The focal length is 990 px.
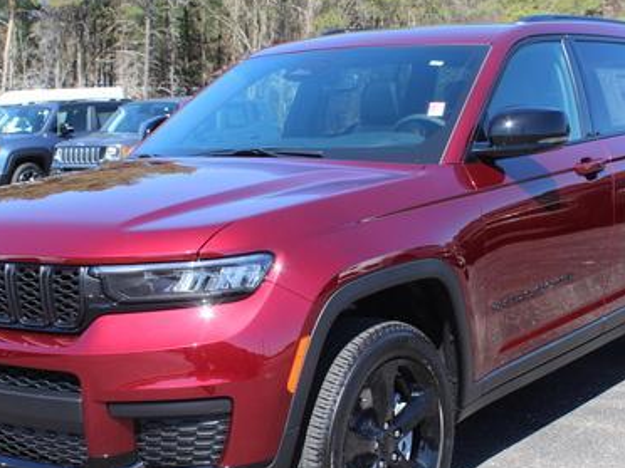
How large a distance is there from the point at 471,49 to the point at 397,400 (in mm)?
1624

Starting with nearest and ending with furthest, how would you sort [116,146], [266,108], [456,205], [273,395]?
[273,395] → [456,205] → [266,108] → [116,146]

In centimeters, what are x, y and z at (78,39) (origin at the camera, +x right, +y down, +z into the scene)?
(-1018, -846, 4347)

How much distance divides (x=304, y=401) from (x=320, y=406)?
9 centimetres

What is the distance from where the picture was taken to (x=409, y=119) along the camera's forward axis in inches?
159

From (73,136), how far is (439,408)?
1478 centimetres

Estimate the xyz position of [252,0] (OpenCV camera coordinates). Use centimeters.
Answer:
(-230, -902, 3856)

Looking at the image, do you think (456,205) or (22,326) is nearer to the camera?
(22,326)

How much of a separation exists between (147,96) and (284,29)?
730cm

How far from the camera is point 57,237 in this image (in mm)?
3004

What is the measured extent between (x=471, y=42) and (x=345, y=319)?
5.24ft

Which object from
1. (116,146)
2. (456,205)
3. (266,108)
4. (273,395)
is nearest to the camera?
(273,395)

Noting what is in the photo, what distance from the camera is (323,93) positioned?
4391 millimetres

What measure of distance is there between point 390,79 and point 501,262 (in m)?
0.96

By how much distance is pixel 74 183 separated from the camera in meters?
3.83

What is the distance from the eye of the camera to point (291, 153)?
4039 mm

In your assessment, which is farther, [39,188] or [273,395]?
[39,188]

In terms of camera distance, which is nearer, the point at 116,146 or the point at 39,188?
the point at 39,188

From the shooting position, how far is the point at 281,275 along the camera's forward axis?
292 centimetres

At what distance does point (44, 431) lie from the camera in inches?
119

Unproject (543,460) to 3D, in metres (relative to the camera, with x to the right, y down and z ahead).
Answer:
(1.01, 0.99, 4.30)

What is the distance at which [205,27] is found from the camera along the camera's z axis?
43.2 meters

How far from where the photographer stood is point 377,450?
3295 mm
